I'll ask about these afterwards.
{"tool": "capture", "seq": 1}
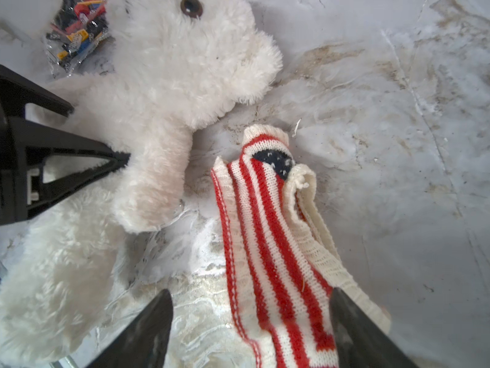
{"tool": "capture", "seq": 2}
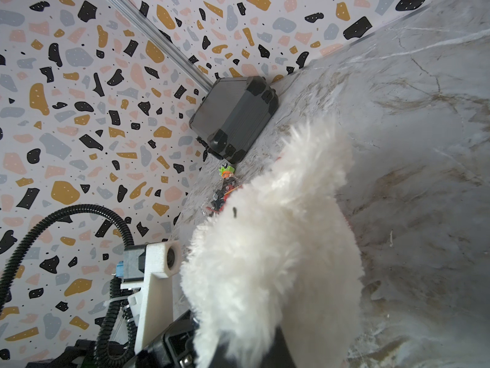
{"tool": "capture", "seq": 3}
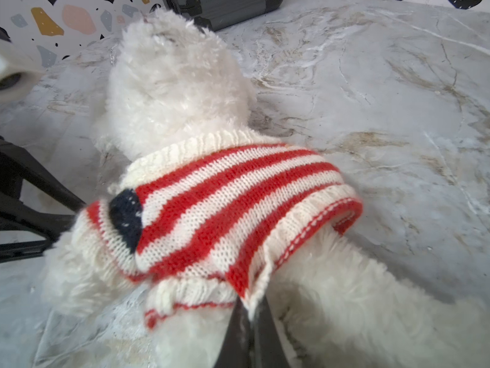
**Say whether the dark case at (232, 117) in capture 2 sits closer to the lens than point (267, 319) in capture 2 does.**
No.

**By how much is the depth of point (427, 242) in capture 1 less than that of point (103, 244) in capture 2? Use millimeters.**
495 mm.

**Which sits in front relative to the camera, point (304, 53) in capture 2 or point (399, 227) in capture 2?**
Point (399, 227) in capture 2.

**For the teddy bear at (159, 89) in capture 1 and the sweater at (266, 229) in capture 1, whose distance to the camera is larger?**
The teddy bear.

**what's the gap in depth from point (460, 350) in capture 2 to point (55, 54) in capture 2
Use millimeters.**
Approximately 418 mm.

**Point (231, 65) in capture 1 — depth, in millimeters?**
Approximately 173 mm.

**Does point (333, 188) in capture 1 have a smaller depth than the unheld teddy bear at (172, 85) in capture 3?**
No.

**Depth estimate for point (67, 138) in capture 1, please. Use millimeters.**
Approximately 143 mm.

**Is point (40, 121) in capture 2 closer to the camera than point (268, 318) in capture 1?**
No.

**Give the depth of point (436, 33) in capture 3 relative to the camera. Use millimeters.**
Approximately 295 mm.

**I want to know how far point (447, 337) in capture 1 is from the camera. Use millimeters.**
Approximately 141 mm.

